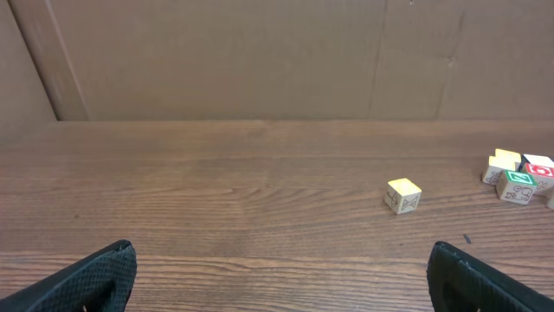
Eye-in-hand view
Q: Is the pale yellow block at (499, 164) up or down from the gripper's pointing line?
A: In the gripper's frame, the vertical direction toward the pale yellow block at (499, 164) is down.
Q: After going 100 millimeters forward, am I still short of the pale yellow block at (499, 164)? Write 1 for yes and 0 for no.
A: 1
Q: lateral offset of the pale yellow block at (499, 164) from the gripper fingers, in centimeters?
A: For the pale yellow block at (499, 164): 30.9 centimeters to the right.
